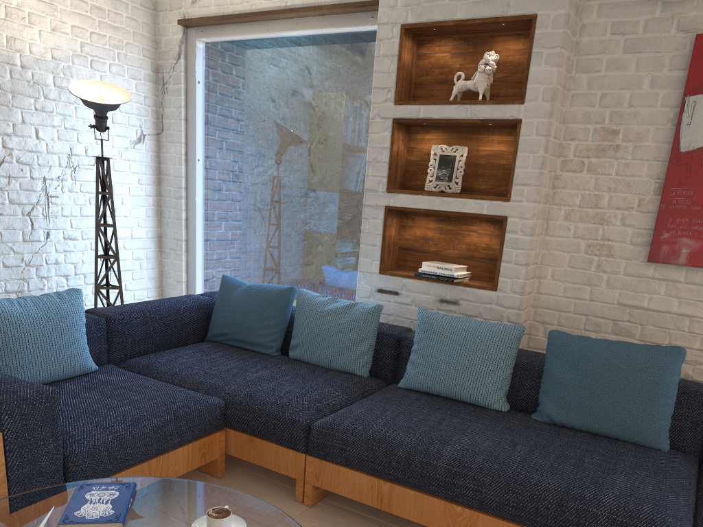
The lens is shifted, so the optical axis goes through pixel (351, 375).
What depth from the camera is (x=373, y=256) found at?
11.0 ft

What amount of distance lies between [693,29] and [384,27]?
1419mm

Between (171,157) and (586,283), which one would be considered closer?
(586,283)

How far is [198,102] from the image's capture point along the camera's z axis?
4072mm

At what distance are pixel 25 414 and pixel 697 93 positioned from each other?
2.91m

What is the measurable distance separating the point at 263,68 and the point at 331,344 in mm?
1956

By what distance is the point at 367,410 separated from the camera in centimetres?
259

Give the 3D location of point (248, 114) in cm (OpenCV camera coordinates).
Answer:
(-68, -171, 392)

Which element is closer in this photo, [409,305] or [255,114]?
[409,305]

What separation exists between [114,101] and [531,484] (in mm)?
3099

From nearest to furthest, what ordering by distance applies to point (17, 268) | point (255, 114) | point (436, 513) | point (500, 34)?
point (436, 513), point (500, 34), point (17, 268), point (255, 114)

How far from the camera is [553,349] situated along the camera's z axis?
2590 millimetres

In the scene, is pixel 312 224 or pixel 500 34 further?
pixel 312 224

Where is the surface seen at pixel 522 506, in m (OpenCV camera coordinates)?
(0.59, 0.45, 2.06)

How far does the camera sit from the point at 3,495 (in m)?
1.87

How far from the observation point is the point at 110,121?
3.90 metres

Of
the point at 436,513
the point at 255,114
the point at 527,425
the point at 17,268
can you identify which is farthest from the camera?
the point at 255,114

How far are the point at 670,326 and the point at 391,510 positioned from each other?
161 centimetres

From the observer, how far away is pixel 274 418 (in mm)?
2576

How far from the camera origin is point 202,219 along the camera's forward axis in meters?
4.32

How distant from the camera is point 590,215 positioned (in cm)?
290

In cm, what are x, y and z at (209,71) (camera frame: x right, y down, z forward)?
(-95, -203, 401)

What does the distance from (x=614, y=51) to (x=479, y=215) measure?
35.7 inches
